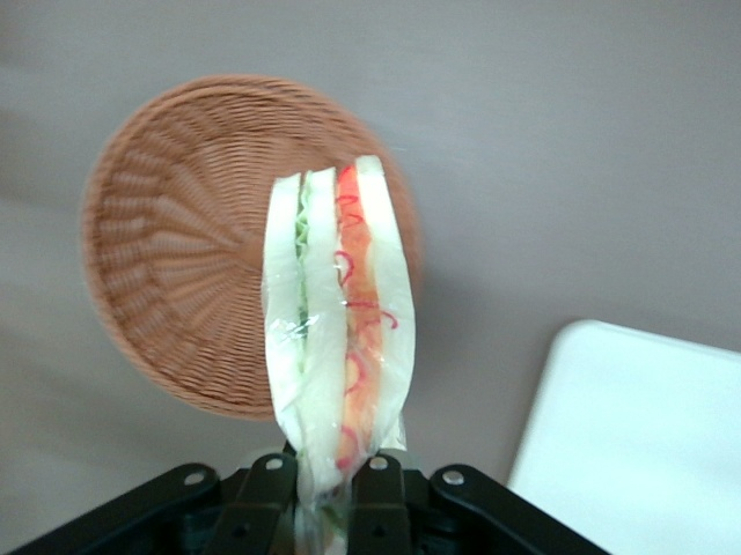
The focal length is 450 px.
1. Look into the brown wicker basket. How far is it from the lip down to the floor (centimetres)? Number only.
4.7
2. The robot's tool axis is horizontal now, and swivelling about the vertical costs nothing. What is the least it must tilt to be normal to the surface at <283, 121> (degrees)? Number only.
29
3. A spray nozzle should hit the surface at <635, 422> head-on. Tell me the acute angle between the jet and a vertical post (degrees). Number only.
0
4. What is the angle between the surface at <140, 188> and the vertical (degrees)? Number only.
31
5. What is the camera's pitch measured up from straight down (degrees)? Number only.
11
